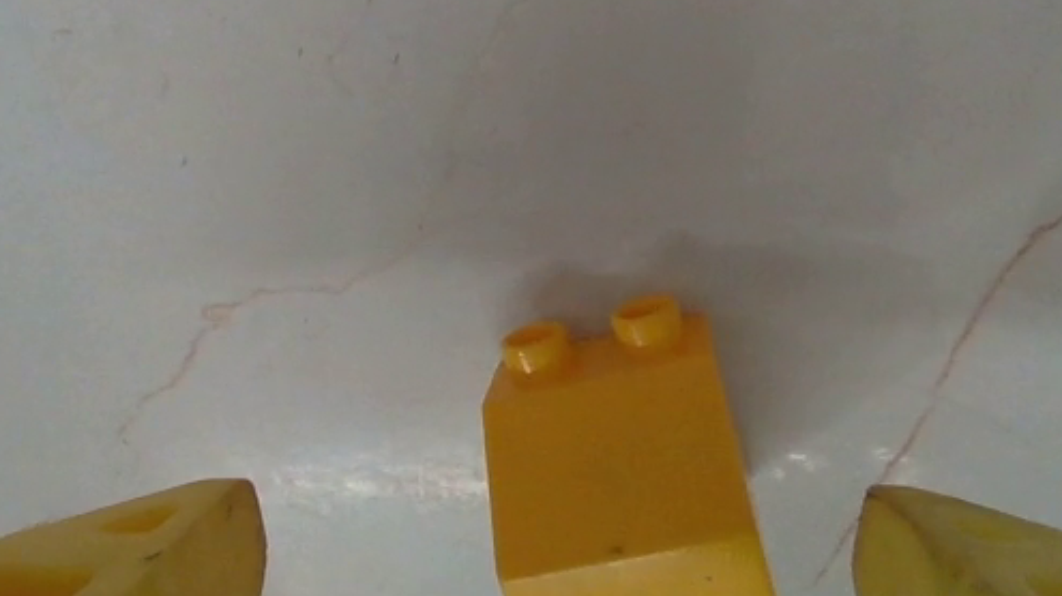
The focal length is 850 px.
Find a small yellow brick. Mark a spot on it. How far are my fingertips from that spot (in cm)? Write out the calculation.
Where the fingertips would meet: at (561, 524), depth ≈ 9.4 cm
Small yellow brick: at (618, 492), depth ≈ 10.2 cm
Forward = object depth - fingertip depth = 10.2 - 9.4 = 0.8 cm
Right of the fingertips ≈ 0.7 cm
Down from the fingertips ≈ -0.1 cm
Total distance = √(forward² + right² + down²) = √(0.8² + 0.7² + (-0.1)²) = 1.1 cm
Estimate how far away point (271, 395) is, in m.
0.134
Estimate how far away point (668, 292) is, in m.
0.122
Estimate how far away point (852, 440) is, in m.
0.125
